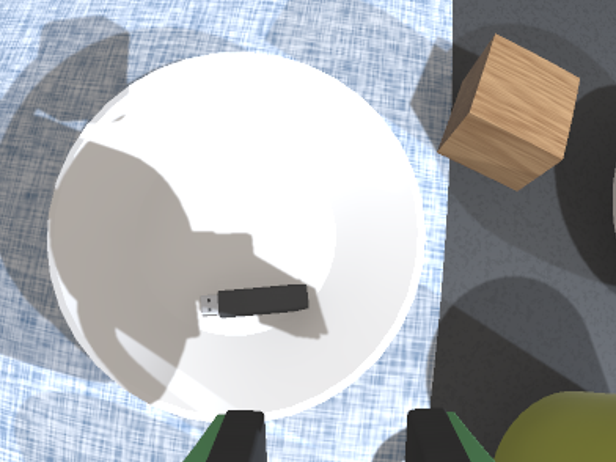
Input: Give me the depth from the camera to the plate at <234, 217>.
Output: approximately 212 mm
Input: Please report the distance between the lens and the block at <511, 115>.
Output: approximately 189 mm
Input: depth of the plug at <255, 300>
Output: approximately 197 mm
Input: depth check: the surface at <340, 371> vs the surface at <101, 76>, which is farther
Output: the surface at <101, 76>
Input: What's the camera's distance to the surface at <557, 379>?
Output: approximately 210 mm
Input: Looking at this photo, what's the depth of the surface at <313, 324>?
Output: approximately 201 mm
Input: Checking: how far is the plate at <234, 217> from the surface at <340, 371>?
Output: approximately 76 mm
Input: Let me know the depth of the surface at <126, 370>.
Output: approximately 180 mm
